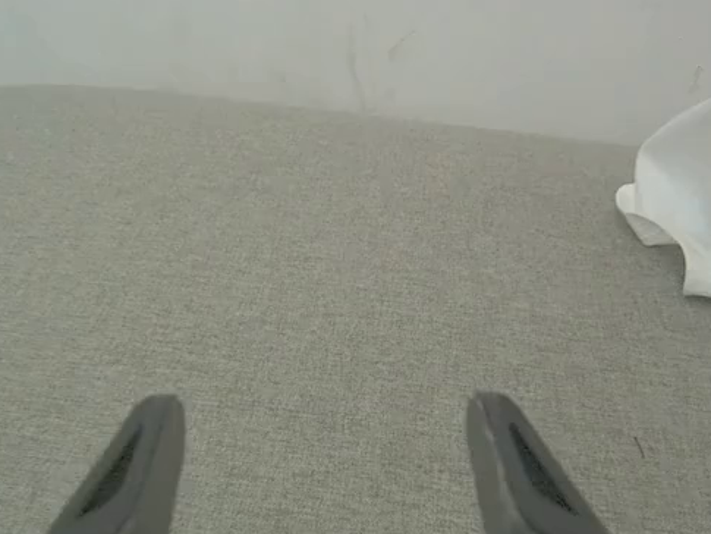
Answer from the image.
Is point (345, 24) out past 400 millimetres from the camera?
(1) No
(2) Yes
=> 2
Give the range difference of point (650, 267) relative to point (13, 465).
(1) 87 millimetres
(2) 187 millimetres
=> 1
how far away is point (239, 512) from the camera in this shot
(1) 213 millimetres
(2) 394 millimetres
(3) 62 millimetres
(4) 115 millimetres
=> 1
